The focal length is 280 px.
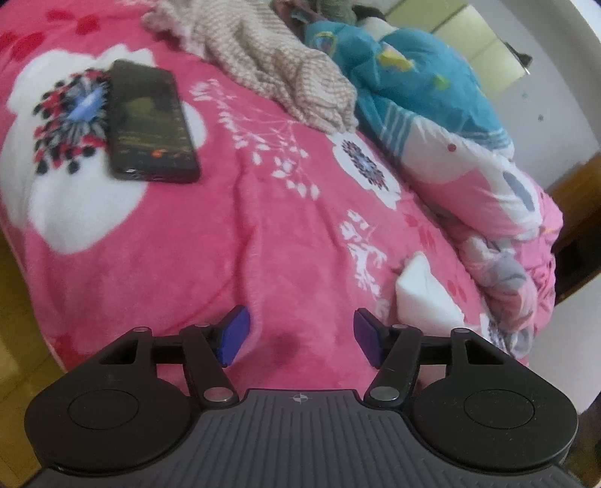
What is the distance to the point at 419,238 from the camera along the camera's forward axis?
1.733 ft

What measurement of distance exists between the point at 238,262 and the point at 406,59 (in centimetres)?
67.9

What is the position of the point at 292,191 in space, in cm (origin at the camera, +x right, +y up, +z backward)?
(-0.8, 5.4, -27.2)

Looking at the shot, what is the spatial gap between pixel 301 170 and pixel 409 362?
265 mm

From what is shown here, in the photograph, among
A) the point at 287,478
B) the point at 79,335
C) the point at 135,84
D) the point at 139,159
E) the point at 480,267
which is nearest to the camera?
the point at 287,478

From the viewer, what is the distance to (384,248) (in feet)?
1.186

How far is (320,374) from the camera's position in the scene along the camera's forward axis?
0.175m

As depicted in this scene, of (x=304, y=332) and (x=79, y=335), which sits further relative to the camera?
(x=304, y=332)

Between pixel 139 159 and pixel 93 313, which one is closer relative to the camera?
pixel 93 313

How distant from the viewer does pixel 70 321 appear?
103 millimetres

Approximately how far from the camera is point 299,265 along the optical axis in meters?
0.220

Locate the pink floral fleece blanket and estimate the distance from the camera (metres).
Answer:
[263, 233], 0.212 metres

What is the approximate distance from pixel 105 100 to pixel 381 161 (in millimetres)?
595

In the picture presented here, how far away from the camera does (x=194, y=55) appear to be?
1.002ft

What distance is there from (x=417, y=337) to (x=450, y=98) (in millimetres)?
731

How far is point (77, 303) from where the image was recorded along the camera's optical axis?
0.364 feet

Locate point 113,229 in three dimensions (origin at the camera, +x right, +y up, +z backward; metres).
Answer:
(-0.111, 0.010, -0.139)

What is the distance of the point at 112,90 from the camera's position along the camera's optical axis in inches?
6.64
